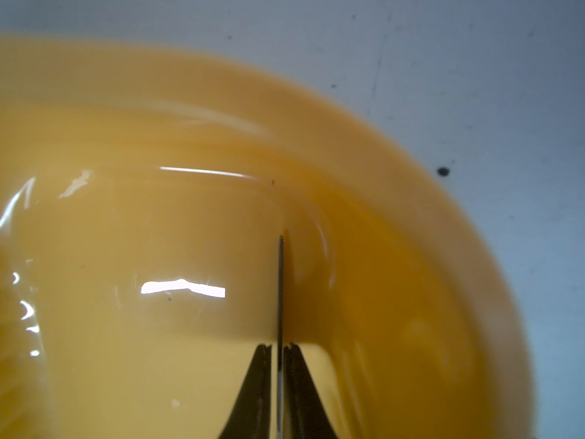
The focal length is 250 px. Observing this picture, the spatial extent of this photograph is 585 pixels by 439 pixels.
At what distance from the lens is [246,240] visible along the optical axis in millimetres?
92

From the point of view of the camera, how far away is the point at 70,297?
0.289ft

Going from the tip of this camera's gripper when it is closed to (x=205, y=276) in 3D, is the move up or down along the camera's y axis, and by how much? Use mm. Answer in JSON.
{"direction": "up", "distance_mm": 29}

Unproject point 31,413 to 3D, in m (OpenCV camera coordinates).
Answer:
(-0.112, 0.077, 0.096)

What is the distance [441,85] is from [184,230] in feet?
0.324

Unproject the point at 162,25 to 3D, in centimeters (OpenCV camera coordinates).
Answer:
(-4.2, -5.8, 7.6)

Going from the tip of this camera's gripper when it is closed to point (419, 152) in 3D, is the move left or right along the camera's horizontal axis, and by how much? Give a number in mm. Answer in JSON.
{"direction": "right", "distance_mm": 51}

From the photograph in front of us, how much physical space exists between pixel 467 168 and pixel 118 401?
169 mm

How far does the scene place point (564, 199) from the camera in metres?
0.095

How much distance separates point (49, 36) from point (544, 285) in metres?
0.194

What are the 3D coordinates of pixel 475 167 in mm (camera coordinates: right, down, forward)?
(63, -17, 92)

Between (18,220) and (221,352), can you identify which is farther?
(221,352)

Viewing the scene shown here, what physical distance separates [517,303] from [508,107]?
70 mm

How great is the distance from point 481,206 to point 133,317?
139 millimetres

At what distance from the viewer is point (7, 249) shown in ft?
0.256

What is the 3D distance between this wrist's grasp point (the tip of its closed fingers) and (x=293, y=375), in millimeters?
21

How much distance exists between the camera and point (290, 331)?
0.103 metres

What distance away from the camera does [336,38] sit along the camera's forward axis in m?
0.080

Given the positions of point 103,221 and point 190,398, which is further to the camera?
point 190,398

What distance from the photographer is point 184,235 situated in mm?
88

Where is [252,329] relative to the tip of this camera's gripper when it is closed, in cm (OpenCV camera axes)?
(-0.9, -0.7, 0.8)

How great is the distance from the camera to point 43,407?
0.323 feet

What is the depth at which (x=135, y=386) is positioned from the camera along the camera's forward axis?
10.5 centimetres

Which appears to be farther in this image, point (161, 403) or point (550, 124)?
point (161, 403)

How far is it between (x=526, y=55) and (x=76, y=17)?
5.63 inches
